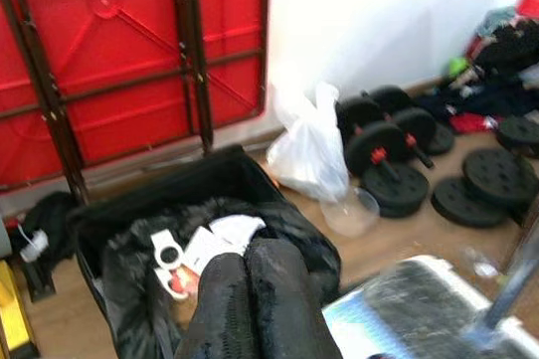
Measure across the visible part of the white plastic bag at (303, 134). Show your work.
True size ≈ 34.4 cm
Edges: (298, 90), (310, 196)
Size in pixels = sqrt((310 - 298)^2 + (196 - 90)^2) = 107 px
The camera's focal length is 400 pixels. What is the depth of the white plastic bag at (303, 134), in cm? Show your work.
Distance from the camera = focal length * true size / size in pixels = 400 * 34.4 / 107 = 128.6 cm
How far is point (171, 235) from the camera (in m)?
0.990
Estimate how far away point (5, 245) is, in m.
0.995
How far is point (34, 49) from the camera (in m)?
0.874
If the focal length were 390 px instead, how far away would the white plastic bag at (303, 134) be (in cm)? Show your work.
Distance from the camera = focal length * true size / size in pixels = 390 * 34.4 / 107 = 125.4 cm
